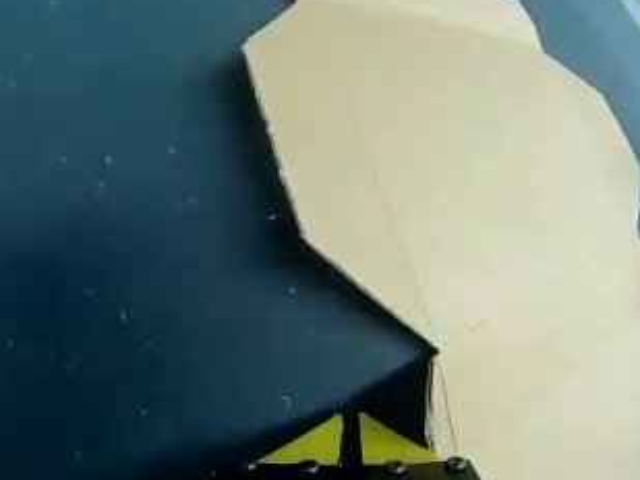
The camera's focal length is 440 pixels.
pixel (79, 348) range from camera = 9.0 centimeters
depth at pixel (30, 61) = 10.5 centimeters
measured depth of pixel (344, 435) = 9.9 centimeters
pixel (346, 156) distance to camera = 12.9 centimeters
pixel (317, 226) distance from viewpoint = 11.2 centimeters
